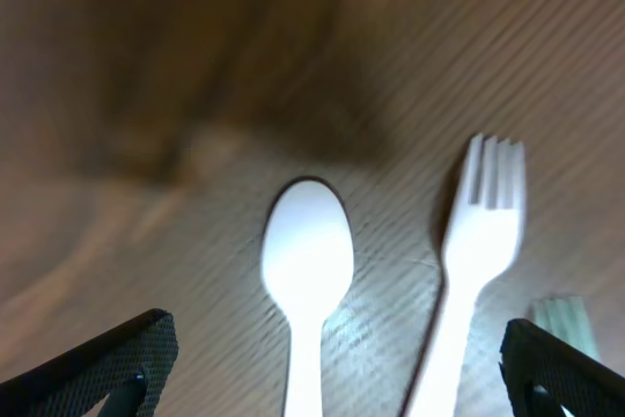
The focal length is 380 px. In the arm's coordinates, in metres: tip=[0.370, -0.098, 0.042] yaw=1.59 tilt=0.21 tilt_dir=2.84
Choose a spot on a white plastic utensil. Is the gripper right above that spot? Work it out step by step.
White plastic utensil: at (307, 244)
Where the gripper would land: (327, 270)
Gap right in the image ≈ -0.007 m
Gap up in the image ≈ 0.009 m
Image right, in the arm's axes = (cos(yaw), sin(yaw)) = (cos(1.59), sin(1.59)) = (-0.019, 1.000)
Image up, in the arm's axes = (-sin(yaw), cos(yaw)) = (-1.000, -0.019)
Move = gap right × image right + gap up × image up = -0.007 × (-0.019, 1.000) + 0.009 × (-1.000, -0.019) = (-0.009, -0.007) m
Target = tip + move = (0.370, -0.098) + (-0.009, -0.007) = (0.361, -0.105) m
Distance to move = √((-0.009)² + (-0.007)²) = 0.011 m
Lined up (within 0.02 m)? 0.011 < 0.02, so yes
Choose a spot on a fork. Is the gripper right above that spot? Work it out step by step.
Fork: at (484, 233)
Where the gripper would land: (327, 270)
Gap right in the image ≈ 0.055 m
Gap up in the image ≈ 0.016 m
Image right, in the arm's axes = (cos(yaw), sin(yaw)) = (cos(1.59), sin(1.59)) = (-0.019, 1.000)
Image up, in the arm's axes = (-sin(yaw), cos(yaw)) = (-1.000, -0.019)
Move = gap right × image right + gap up × image up = 0.055 × (-0.019, 1.000) + 0.016 × (-1.000, -0.019) = (-0.017, 0.055) m
Target = tip + move = (0.370, -0.098) + (-0.017, 0.055) = (0.353, -0.043) m
Distance to move = √((-0.017)² + 0.055²) = 0.058 m
Lined up (within 0.02 m)? 0.058 ≥ 0.02, so no
